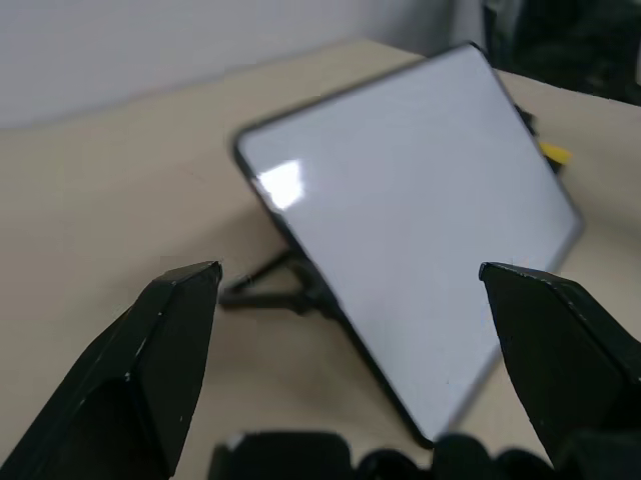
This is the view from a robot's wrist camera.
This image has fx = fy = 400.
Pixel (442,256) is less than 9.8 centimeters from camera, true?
no

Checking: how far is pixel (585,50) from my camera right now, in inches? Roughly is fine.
32 inches

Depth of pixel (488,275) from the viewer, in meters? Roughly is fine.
0.11 meters

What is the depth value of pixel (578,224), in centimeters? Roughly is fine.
34 centimeters

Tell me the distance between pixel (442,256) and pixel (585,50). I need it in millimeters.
835 millimeters

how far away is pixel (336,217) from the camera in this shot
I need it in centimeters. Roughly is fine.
21 centimeters

